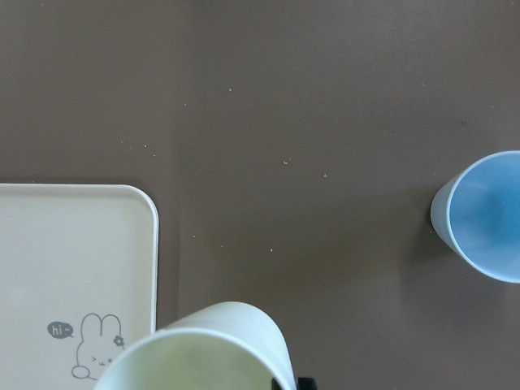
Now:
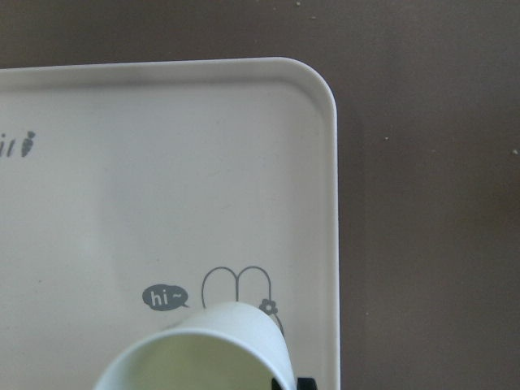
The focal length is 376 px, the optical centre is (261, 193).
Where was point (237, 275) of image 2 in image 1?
[101, 319]
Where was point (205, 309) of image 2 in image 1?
[82, 339]
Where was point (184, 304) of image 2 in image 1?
[70, 335]
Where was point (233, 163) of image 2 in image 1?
[101, 247]
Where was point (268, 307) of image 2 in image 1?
[118, 341]
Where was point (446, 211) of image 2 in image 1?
[226, 286]
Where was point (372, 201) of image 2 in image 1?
[182, 277]
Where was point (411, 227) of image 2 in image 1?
[205, 295]
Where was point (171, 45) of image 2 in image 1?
[69, 170]
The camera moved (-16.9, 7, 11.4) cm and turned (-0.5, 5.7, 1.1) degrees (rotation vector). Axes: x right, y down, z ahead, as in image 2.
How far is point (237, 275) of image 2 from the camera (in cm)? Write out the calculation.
In image 1: (101, 319)
Lens distortion: small
Without the rotation = (101, 319) rotated by (0.5, -5.7, -1.1) degrees = (58, 325)
Disparity in x = 58 - 237 = -179 px
Pixels from centre = 58 - 261 = -203 px
Depth = (focal length * move right - pixels from centre * move ahead) / disparity = (376 * (-16.9) - (-203) * 11.4) / (-179) = (-6354.4 - (-2314.2)) / (-179) = -4040.2 / (-179) = 22.6 cm
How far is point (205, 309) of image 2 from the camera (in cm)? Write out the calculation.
In image 1: (82, 339)
Lens distortion: small
Without the rotation = (82, 339) rotated by (0.5, -5.7, -1.1) degrees = (37, 347)
Disparity in x = 37 - 205 = -168 px
Pixels from centre = 37 - 261 = -224 px
Depth = (focal length * move right - pixels from centre * move ahead) / disparity = (376 * (-16.9) - (-224) * 11.4) / (-168) = (-6354.4 - (-2553.6)) / (-168) = -3800.8 / (-168) = 22.6 cm
